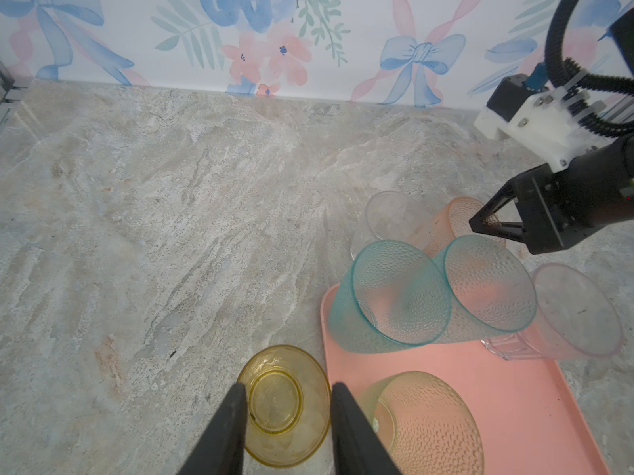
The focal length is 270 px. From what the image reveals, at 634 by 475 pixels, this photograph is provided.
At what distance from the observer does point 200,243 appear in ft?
1.037

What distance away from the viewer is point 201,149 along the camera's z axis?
38.5 cm

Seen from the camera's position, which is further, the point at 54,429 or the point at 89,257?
the point at 89,257

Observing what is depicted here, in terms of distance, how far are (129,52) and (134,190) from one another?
236 millimetres

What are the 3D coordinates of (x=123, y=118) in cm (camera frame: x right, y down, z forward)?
(-29.3, -16.8, 38.1)

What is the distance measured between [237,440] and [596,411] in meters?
0.443

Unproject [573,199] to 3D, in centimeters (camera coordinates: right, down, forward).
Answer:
(19.5, -2.7, 22.6)

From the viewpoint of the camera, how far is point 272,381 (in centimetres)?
26.3

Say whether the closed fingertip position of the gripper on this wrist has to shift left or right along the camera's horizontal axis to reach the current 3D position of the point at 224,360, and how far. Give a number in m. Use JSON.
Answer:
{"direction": "left", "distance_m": 0.085}

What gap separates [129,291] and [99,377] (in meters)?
0.081

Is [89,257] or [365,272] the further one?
[89,257]

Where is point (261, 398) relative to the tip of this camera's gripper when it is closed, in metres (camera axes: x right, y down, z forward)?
(-0.045, 0.095, 0.162)

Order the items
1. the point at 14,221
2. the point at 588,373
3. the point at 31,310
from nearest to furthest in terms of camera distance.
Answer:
the point at 31,310 → the point at 14,221 → the point at 588,373

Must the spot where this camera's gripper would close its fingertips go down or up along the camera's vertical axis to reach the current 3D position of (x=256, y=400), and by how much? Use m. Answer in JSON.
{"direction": "down", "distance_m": 0.096}

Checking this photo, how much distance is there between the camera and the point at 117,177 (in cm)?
33.3

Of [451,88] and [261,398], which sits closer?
[261,398]

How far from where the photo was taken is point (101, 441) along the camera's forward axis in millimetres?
212

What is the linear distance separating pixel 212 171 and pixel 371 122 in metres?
0.293

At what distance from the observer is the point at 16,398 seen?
0.689 ft

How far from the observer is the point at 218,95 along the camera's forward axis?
1.461 ft

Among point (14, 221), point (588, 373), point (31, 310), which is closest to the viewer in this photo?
point (31, 310)

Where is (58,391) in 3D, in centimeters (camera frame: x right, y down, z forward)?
(-23.7, 13.2, 22.0)

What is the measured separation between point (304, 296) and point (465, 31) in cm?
48.9

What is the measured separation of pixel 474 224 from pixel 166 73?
0.512 metres

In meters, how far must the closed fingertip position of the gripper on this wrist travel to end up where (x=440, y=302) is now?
0.165

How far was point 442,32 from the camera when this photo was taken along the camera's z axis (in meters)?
0.469

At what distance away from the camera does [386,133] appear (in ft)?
1.597
